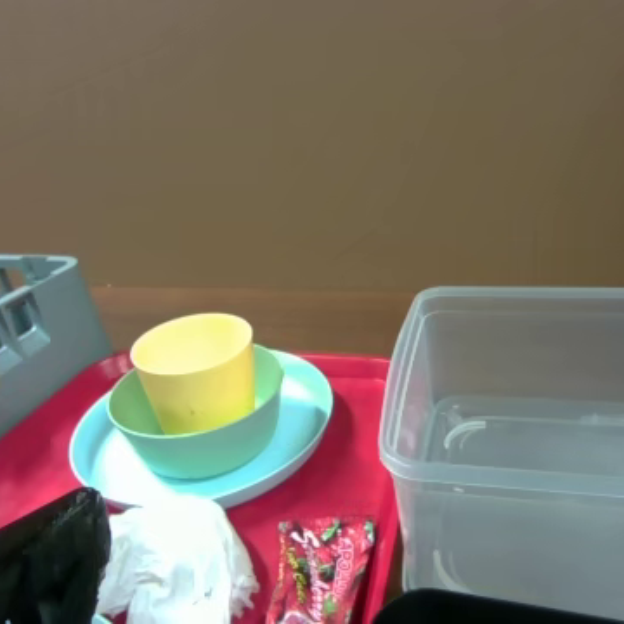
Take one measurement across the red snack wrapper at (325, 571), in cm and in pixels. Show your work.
Actual size ≈ 4.5 cm
Edge pixels: (279, 565), (361, 577)
Size in pixels = √((361 − 279)² + (577 − 565)²) = 83 px
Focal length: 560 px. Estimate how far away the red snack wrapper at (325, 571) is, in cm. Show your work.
Depth = focal length × actual size ÷ size in pixels = 560 × 4.5 ÷ 83 = 30.4 cm
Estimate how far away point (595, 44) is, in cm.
50.1
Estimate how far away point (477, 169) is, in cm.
56.7
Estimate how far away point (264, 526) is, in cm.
33.2
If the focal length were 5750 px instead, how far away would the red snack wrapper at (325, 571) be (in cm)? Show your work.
Depth = focal length × actual size ÷ size in pixels = 5750 × 4.5 ÷ 83 = 311.7 cm
